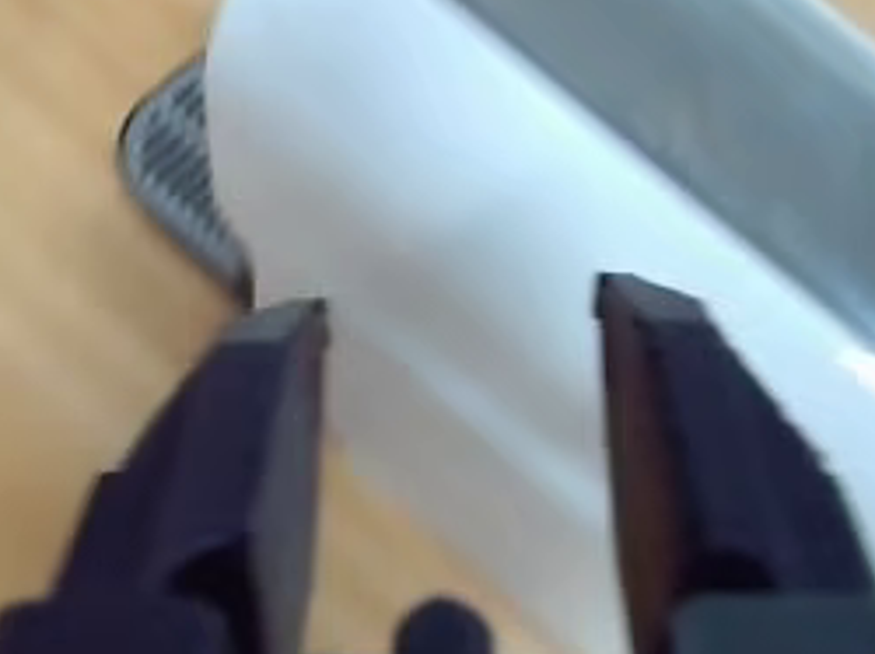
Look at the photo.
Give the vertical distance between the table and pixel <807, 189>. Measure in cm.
About 22.0 cm.

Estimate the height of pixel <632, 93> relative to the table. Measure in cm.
About 21.9 cm.

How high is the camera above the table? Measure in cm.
About 37.2 cm.

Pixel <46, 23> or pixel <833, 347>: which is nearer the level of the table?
Pixel <46, 23>.

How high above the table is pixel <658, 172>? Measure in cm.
About 21.7 cm.

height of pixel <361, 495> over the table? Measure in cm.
About 0.0 cm.

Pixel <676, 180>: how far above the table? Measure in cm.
About 21.7 cm.

